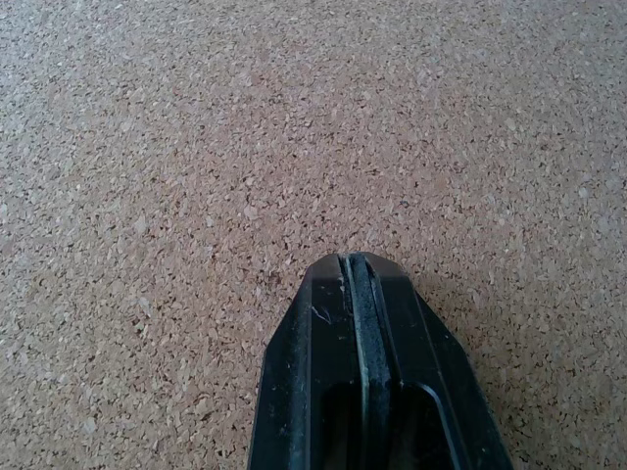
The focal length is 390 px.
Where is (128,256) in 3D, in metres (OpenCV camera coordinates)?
(-0.053, 0.005, 0.110)

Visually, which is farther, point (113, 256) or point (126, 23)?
point (126, 23)

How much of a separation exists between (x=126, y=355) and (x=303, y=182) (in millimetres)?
68

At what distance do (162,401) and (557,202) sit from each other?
0.400 ft

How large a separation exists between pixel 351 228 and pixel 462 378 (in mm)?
59

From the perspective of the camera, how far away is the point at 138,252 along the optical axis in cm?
11.0

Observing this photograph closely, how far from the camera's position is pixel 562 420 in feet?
0.299

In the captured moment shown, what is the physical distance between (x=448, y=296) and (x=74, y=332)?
100mm

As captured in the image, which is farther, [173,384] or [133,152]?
[133,152]

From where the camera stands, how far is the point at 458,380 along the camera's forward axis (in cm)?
5.9

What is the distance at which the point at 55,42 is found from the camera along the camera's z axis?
145 millimetres

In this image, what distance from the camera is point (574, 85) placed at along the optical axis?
0.425 ft

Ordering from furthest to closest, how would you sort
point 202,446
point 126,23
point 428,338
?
point 126,23 > point 202,446 > point 428,338

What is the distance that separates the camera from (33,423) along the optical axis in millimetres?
94

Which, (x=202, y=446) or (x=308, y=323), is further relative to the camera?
(x=202, y=446)

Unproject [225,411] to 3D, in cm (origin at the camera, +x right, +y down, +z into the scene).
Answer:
(-2.1, 4.2, 9.3)

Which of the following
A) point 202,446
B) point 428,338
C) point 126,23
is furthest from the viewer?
point 126,23

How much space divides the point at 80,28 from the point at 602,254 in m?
0.195

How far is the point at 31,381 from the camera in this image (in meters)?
0.097

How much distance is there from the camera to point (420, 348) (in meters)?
0.062

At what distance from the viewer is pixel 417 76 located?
133 millimetres

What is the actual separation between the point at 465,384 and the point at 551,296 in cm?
6.0

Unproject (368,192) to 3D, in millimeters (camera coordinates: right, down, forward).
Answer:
(16, -13, 116)
